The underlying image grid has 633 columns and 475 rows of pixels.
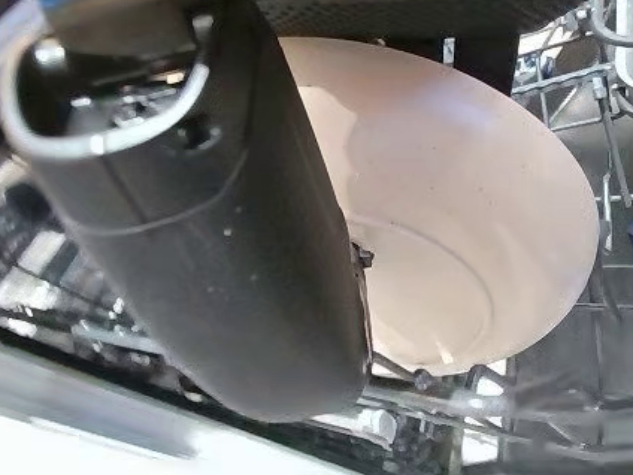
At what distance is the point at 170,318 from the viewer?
0.07 m

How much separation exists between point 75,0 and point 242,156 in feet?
0.08

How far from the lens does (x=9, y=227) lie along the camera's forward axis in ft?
0.75

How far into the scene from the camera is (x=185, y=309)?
0.07 m

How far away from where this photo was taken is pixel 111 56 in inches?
2.06

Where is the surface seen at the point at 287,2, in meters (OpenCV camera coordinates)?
(-0.005, -0.037, 0.069)

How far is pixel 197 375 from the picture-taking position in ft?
0.26

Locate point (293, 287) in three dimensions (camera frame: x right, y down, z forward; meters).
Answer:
(-0.003, 0.007, 0.067)

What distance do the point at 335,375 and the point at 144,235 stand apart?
1.67 inches

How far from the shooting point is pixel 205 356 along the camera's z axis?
73mm

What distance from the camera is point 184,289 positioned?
6.3cm

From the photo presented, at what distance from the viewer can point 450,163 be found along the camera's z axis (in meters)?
0.10

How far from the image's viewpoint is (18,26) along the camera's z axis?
0.713 feet

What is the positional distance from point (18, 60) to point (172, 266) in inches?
1.14

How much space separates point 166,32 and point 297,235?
0.096 ft

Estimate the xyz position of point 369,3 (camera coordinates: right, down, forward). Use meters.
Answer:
(0.009, -0.039, 0.072)

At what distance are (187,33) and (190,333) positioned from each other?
42 mm
